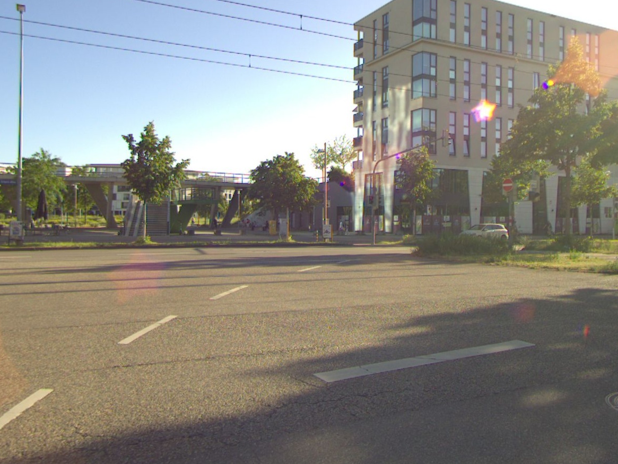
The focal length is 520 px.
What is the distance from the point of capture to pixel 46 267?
39.2 feet

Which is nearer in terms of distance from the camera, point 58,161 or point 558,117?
point 558,117

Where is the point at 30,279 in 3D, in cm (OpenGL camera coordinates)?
(-546, -90, -999)

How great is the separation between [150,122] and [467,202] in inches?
1547

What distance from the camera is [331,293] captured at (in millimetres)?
9036

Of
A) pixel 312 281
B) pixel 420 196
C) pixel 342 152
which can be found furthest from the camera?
pixel 342 152

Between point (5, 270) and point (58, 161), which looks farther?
point (58, 161)

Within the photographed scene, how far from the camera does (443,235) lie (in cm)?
2056

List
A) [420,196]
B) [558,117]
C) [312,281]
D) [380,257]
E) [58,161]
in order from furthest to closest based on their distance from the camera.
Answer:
1. [58,161]
2. [420,196]
3. [558,117]
4. [380,257]
5. [312,281]

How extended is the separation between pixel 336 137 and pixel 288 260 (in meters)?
64.6

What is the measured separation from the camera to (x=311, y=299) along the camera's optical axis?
8652 millimetres

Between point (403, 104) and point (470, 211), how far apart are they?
13368 mm

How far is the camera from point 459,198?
5736 centimetres

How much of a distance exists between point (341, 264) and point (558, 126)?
17.4m

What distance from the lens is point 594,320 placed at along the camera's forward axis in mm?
7512

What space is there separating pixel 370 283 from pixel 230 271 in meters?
3.44

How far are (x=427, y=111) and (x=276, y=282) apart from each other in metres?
48.6

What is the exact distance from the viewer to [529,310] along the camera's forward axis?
8.05m

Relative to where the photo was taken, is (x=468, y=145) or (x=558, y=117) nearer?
(x=558, y=117)

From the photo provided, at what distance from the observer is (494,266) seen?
13.9 metres

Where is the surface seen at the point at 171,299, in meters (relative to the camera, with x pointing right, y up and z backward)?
(-2.20, -1.03, -8.25)

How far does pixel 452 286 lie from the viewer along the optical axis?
34.1ft

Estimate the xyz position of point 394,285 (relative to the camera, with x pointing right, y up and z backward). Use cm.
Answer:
(164, -98, -1026)
